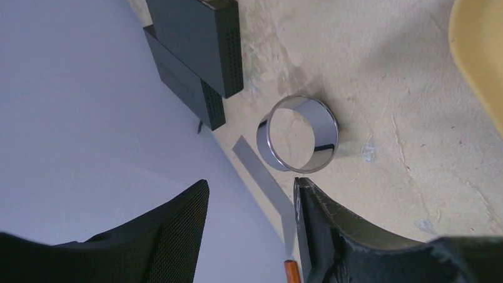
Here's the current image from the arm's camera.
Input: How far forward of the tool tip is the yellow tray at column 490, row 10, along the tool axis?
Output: 29 millimetres
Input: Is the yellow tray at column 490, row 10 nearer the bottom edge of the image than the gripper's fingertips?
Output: no
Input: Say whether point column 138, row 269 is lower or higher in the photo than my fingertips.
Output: lower
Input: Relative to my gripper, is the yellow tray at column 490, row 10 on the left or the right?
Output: right
